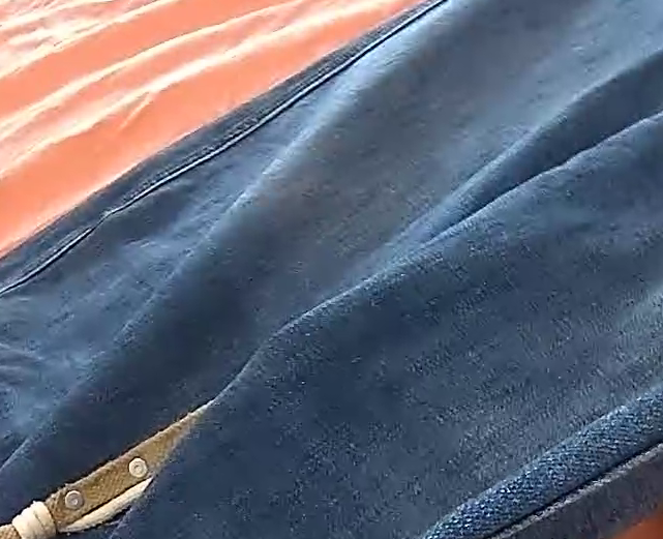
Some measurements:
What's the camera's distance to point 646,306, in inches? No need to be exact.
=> 11 inches
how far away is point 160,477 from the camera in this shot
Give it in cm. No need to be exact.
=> 26 centimeters
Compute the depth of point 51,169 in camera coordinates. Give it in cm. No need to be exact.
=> 52 centimeters
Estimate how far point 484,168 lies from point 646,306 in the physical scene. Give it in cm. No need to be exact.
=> 11 centimeters
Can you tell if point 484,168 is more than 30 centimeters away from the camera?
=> Yes
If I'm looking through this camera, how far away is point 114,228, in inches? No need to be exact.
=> 17 inches
